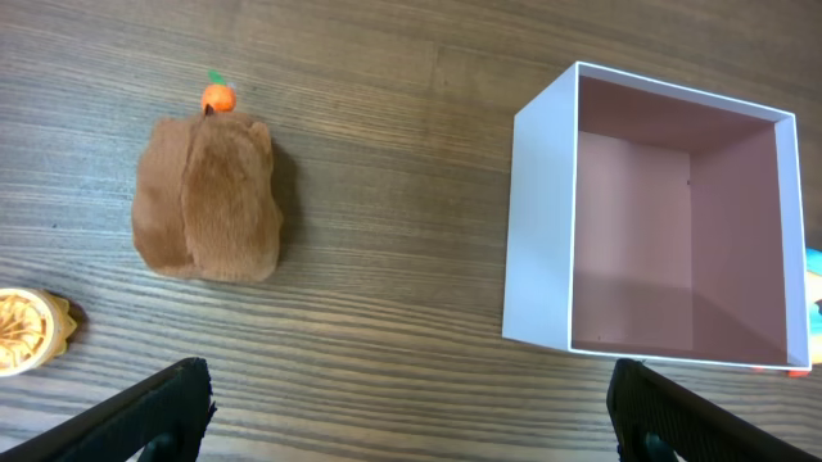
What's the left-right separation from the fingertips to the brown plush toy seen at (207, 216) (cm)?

About 10.7 cm left.

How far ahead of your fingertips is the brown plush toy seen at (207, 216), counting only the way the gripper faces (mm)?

That'd be 129 mm.

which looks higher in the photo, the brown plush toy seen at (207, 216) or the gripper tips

The brown plush toy seen at (207, 216) is higher in the photo.

